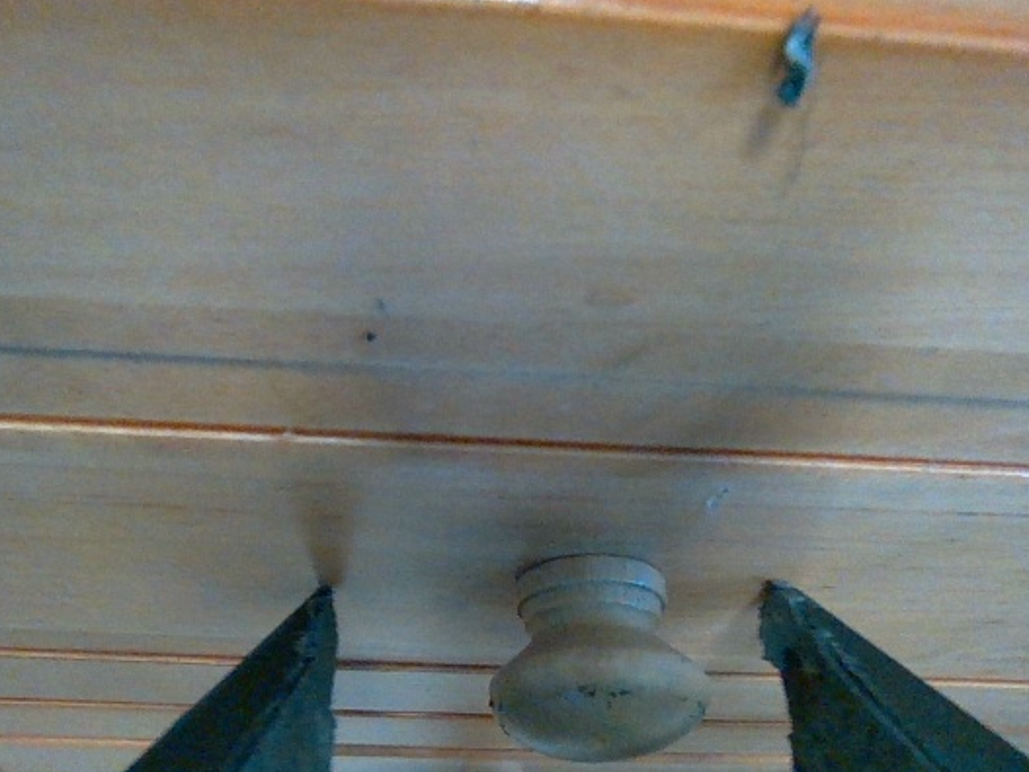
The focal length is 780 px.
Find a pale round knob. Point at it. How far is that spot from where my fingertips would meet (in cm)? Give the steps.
Where the fingertips would meet: at (541, 606), depth ≈ 10.0 cm
Pale round knob: at (596, 663), depth ≈ 8.3 cm
Forward = object depth - fingertip depth = 8.3 - 10.0 = -1.7 cm
Right of the fingertips ≈ 0.5 cm
Down from the fingertips ≈ 0.2 cm
Straight-line distance = √(forward² + right² + down²) = √((-1.7)² + 0.5² + 0.2²) = 1.8 cm
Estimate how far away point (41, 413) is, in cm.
6.6
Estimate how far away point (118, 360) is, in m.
0.062
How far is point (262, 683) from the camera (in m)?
0.076
